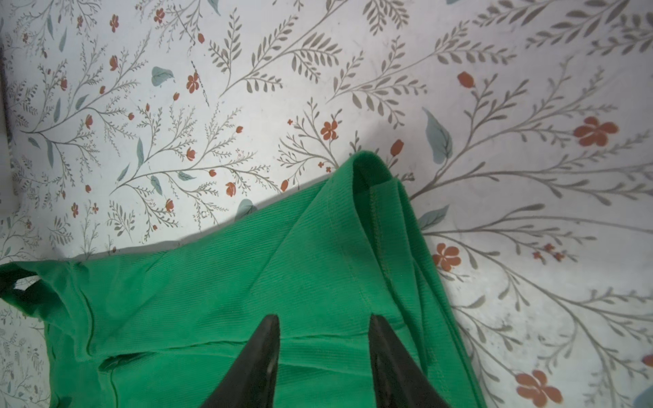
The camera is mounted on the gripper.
distance camera to the point at <547, 172> - 11.9 cm.
depth to the point at <220, 153> - 19.9 cm.
the point at <157, 64>/the point at <322, 336> farther from lens - The point at <157, 64>.
